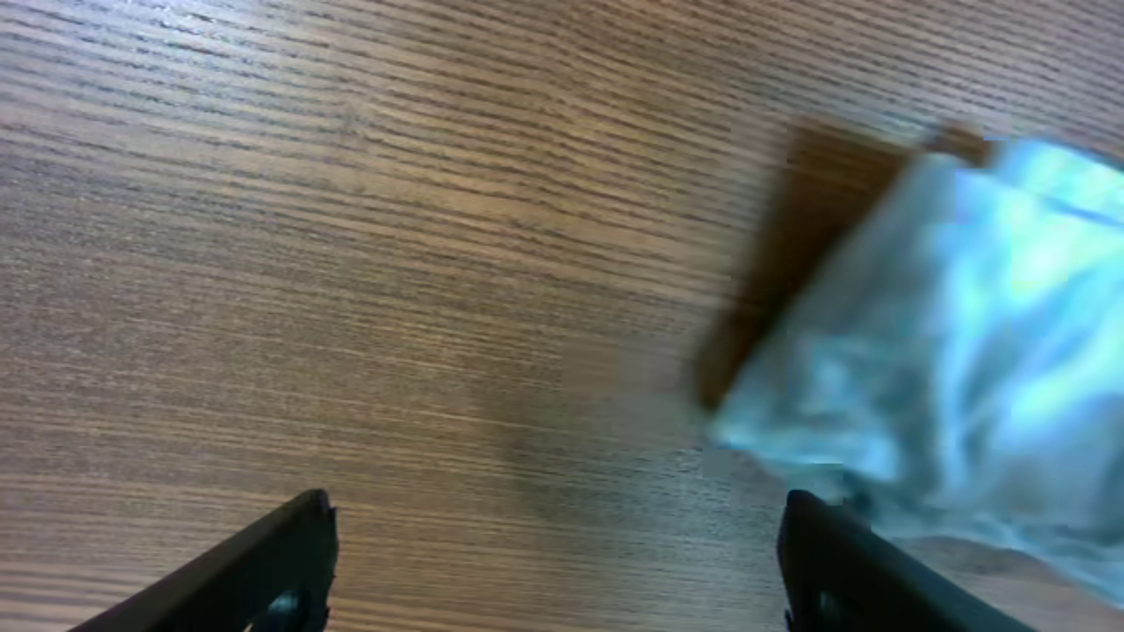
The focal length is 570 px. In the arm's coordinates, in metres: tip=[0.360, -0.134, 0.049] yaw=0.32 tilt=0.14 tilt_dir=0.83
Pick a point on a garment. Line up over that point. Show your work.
Garment: pixel (926, 397)
Where the gripper would land: (533, 357)
Offset right in the image: about 0.102 m
Offset up in the image: about -0.007 m
Image right, in the arm's axes = (cos(yaw), sin(yaw)) = (cos(0.32), sin(0.32)) = (0.949, 0.315)
Image up, in the arm's axes = (-sin(yaw), cos(yaw)) = (-0.315, 0.949)
Move = offset right * image right + offset up * image up = 0.102 * (0.949, 0.315) + (-0.007) * (-0.315, 0.949) = (0.099, 0.025) m
Goal = tip + move = (0.360, -0.134) + (0.099, 0.025) = (0.459, -0.109) m
Length of the move = sqrt(0.099^2 + 0.025^2) = 0.102 m
Lined up before moving (within 0.02 m)? 0.102 >= 0.02, so no
